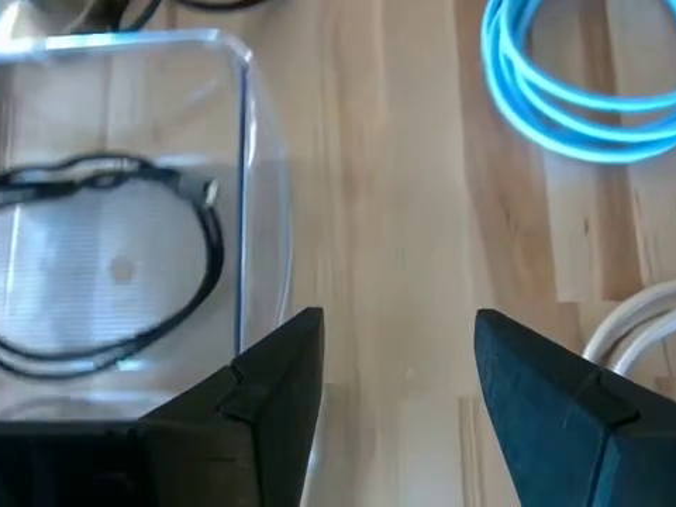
Input: Is the camera closer to the spot at 99,123 than to the spot at 435,434?
Output: no
Input: How far does the spot at 40,292 lie from the point of view of this shot (cm)? Digits only.
Output: 28.8
Input: Need to know if the spot at 579,234 is further from the camera than the spot at 210,40.
Output: no
Input: How far is the spot at 20,414 from me, looking through this camera (cm)? Digits only.
Output: 27.6
Input: is the camera less than 10 cm away from the spot at 254,311
Output: no
Input: What distance separates the spot at 579,234 from the spot at 254,311 (cm)? Digits only.
Output: 18.6
